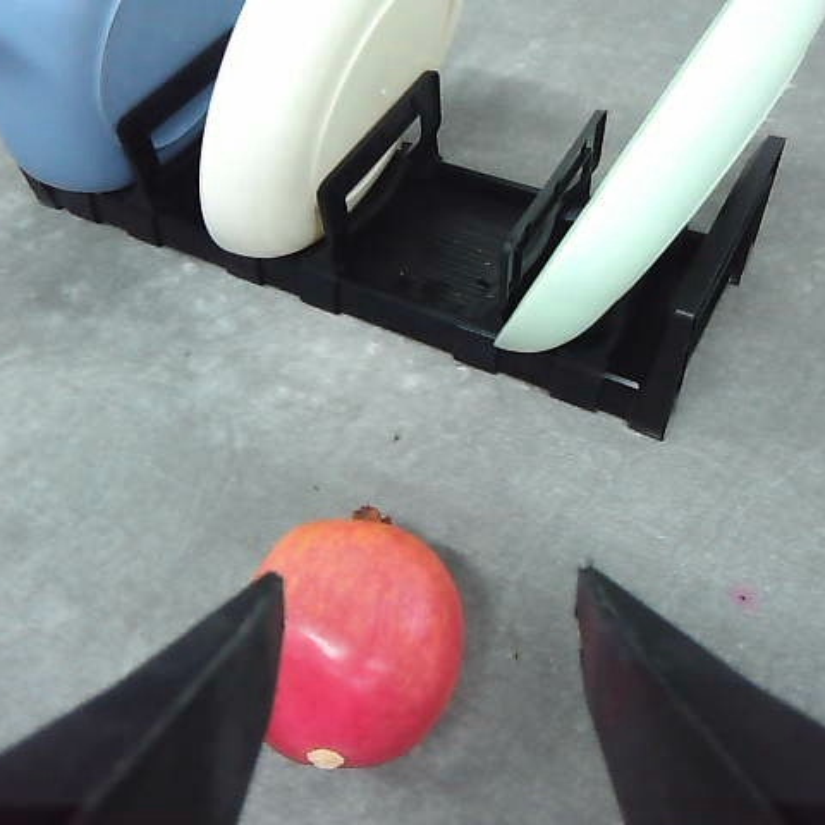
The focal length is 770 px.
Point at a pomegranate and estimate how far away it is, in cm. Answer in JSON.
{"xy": [370, 645], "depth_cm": 23.1}
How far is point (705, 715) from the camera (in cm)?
8.1
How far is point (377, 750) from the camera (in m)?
0.236
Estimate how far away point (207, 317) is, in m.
0.414
